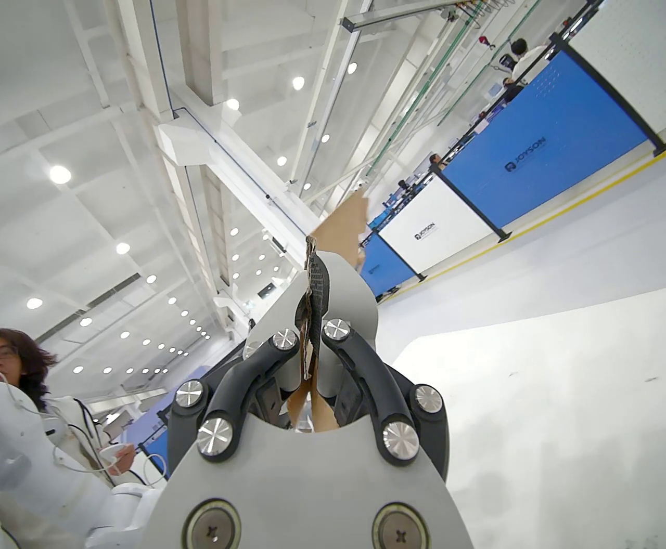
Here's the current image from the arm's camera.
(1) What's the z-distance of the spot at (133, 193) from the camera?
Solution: The estimated depth of the spot at (133, 193) from the camera is 314.1cm.
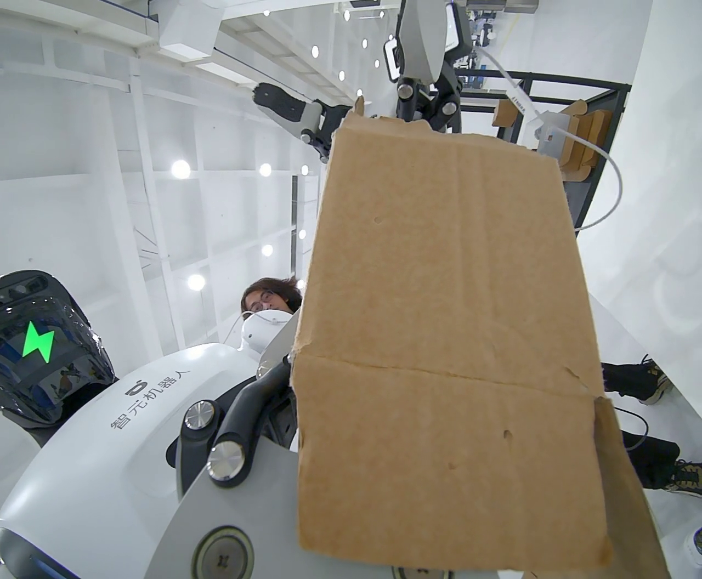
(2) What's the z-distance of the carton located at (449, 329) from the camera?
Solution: The estimated depth of the carton located at (449, 329) from the camera is 5.9cm.
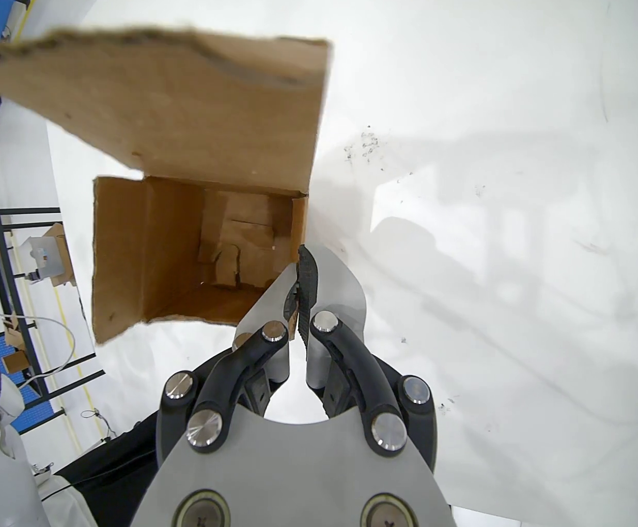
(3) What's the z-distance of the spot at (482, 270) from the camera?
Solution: The estimated depth of the spot at (482, 270) from the camera is 15.5cm.
